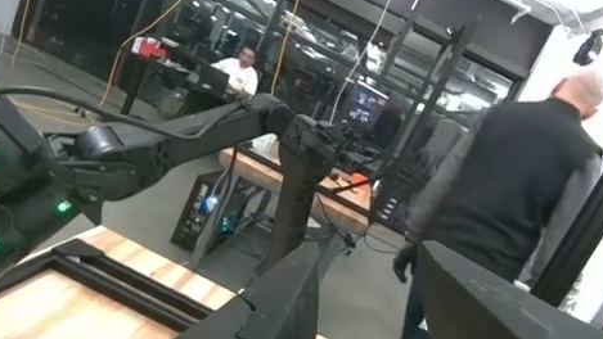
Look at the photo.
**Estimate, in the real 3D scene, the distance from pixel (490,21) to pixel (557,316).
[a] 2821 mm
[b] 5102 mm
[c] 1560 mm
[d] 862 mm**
[b] 5102 mm

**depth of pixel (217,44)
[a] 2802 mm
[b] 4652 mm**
[b] 4652 mm

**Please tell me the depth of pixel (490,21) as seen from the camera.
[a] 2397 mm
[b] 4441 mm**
[b] 4441 mm

